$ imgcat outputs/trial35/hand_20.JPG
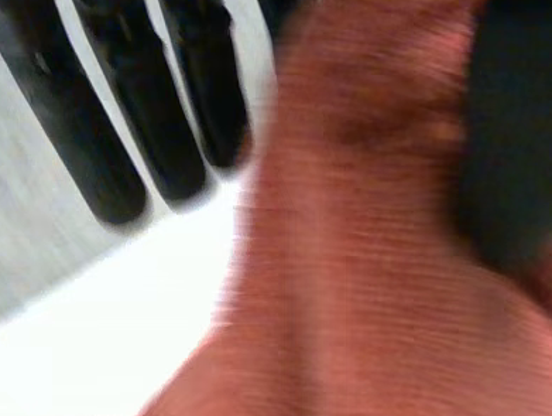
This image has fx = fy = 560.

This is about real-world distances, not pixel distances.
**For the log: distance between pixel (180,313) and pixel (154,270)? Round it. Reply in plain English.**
It's about 0.15 m.

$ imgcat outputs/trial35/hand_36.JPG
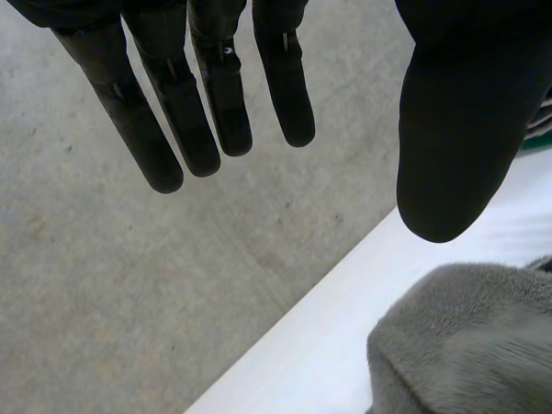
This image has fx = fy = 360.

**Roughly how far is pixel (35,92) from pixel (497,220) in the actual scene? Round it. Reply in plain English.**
Looks like 0.77 m.

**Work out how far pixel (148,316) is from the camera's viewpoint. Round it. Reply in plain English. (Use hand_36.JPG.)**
It's roughly 0.63 m from the lens.

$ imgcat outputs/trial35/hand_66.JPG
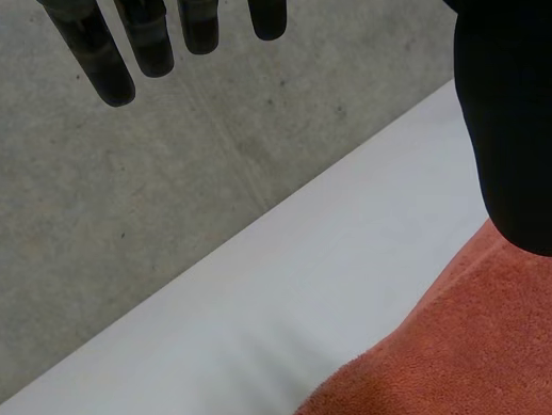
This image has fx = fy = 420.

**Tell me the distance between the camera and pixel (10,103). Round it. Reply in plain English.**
Pixel (10,103) sits about 0.54 m away.

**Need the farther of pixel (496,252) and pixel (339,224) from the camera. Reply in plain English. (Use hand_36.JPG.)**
It's pixel (339,224).

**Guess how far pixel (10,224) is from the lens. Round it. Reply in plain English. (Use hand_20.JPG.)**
It's roughly 0.62 m from the lens.

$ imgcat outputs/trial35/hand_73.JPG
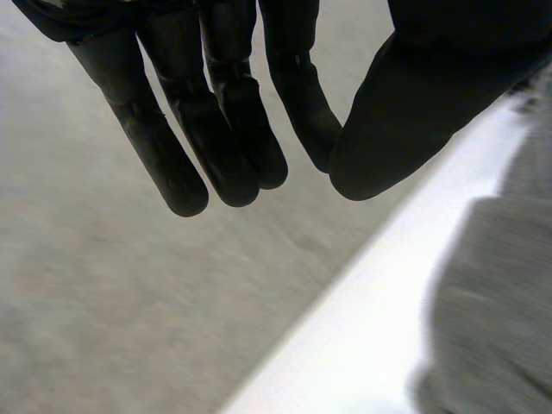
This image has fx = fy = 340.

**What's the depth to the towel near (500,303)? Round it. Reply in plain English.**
Approximately 0.36 m.

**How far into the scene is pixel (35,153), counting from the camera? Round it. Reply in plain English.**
Depth: 0.62 m.

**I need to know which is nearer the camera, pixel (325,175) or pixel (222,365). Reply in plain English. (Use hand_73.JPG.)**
Pixel (222,365) is in front.

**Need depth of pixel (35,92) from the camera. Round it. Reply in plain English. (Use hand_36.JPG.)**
About 0.62 m.

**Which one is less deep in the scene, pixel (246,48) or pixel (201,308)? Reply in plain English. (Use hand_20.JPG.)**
Pixel (201,308) sits closer.

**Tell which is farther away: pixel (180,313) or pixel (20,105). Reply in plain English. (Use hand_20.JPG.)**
The more distant is pixel (20,105).

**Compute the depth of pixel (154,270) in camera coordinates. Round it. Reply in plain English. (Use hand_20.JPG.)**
It's roughly 0.60 m from the lens.

